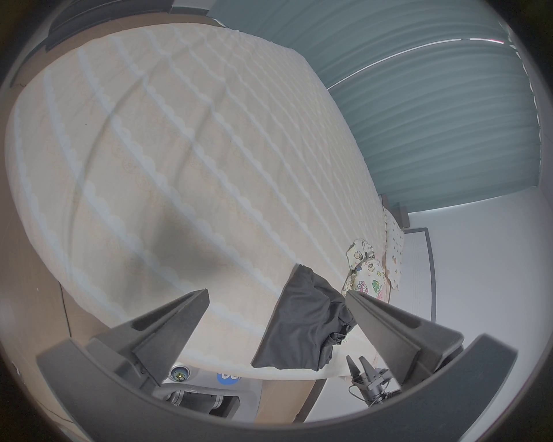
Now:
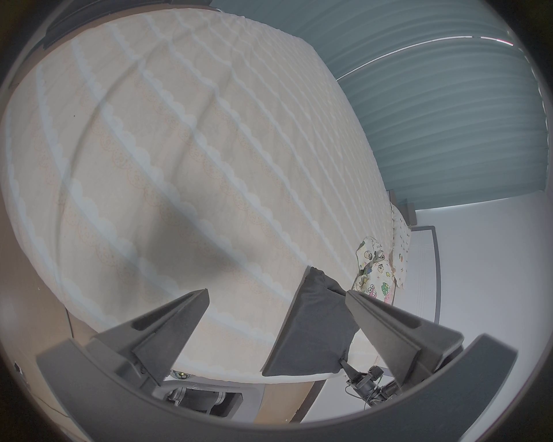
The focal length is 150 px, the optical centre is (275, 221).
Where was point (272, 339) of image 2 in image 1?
[264, 331]
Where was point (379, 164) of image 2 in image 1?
[371, 169]
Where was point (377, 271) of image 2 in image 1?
[367, 270]
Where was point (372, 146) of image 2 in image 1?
[363, 152]
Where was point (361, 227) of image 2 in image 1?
[351, 229]
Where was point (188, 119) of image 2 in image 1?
[188, 132]
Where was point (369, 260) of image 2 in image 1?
[359, 260]
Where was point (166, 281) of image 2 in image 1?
[168, 271]
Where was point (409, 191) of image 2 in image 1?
[401, 194]
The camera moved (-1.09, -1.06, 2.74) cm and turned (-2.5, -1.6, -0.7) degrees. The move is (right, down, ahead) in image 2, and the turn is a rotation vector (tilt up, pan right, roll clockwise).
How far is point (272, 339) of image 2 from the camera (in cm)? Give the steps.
In image 1: (264, 331)
Lens distortion: too large to triangulate
Depth by eye ~ 20.7 cm
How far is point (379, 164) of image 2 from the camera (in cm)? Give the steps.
In image 1: (371, 169)
Lens distortion: too large to triangulate
Depth by eye ~ 134.7 cm
